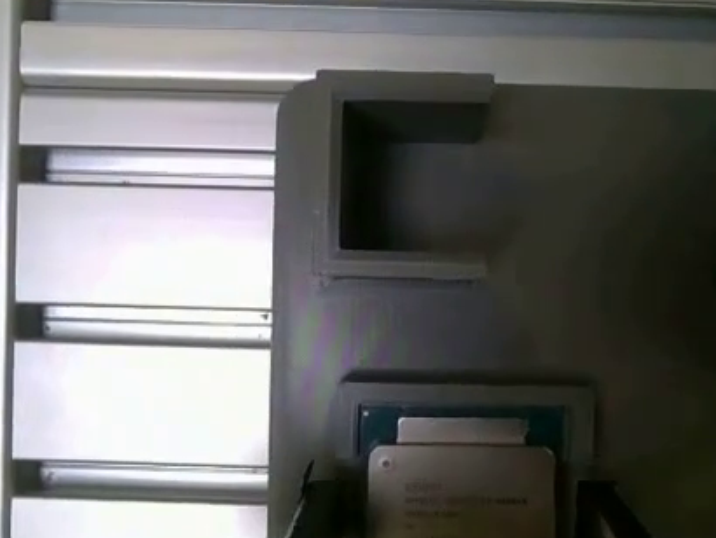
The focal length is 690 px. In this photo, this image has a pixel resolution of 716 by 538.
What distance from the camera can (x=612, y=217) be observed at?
0.532 ft

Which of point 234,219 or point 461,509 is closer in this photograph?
point 461,509

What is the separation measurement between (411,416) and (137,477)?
0.242 ft

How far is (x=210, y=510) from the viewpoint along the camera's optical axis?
175 millimetres

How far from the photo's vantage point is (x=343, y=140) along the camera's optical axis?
13.2 centimetres

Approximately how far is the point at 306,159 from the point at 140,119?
0.04 m

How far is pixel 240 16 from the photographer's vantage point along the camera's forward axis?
0.580 ft

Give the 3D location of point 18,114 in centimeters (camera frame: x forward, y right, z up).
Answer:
(18.0, -8.5, 3.9)

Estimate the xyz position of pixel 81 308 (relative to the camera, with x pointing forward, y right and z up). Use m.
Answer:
(0.179, -0.070, -0.010)

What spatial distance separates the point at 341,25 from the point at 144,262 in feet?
0.25

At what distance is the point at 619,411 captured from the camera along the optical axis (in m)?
0.16

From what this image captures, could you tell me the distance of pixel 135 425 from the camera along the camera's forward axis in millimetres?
176

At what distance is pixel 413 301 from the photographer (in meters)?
0.16

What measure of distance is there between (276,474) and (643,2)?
0.482 feet

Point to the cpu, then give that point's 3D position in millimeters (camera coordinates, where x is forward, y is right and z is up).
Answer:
[463,523], at (152, 24, -57)

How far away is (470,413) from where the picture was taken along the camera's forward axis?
15.6 cm
